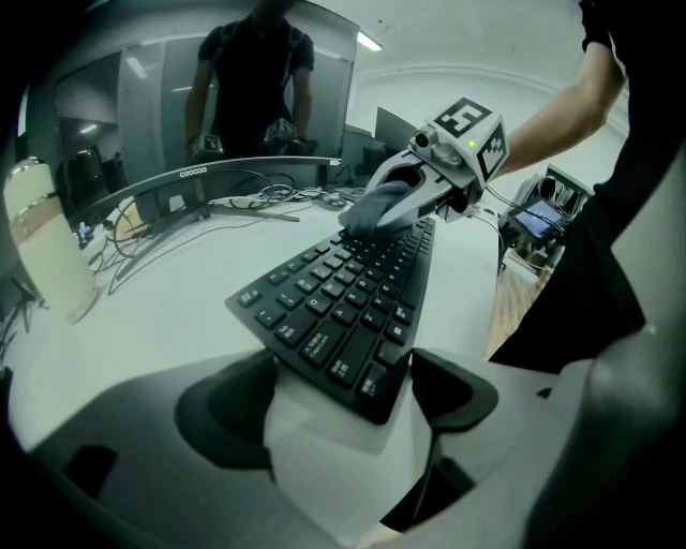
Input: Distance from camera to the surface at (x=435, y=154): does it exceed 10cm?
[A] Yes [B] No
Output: [A] Yes
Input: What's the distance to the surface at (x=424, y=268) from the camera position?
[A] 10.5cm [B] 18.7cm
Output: [B] 18.7cm
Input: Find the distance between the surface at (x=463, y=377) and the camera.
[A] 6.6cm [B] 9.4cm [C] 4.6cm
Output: [C] 4.6cm
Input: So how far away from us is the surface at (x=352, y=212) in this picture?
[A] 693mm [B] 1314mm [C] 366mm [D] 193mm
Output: [D] 193mm
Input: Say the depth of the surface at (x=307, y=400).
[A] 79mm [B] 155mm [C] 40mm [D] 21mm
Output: [A] 79mm
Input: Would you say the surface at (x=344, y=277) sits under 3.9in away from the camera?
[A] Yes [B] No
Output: [B] No
